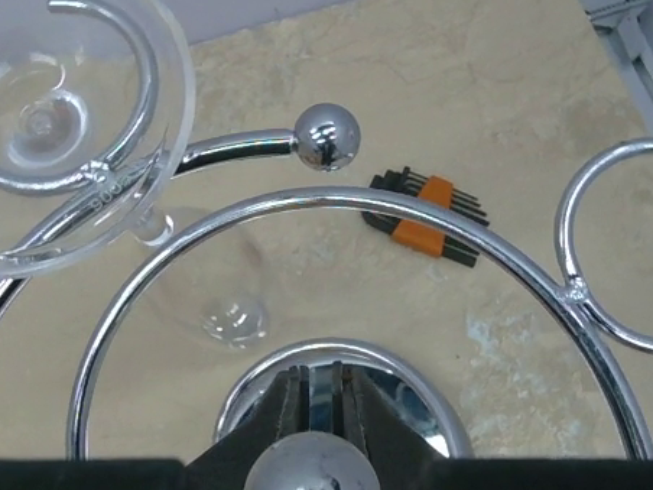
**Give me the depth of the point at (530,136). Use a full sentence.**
The distance from the camera to the point at (530,136) is 0.411 m.

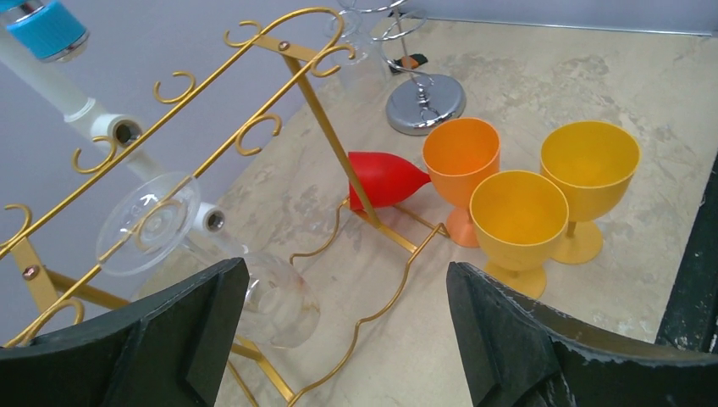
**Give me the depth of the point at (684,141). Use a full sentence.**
The distance from the camera to the point at (684,141) is 0.490 m.

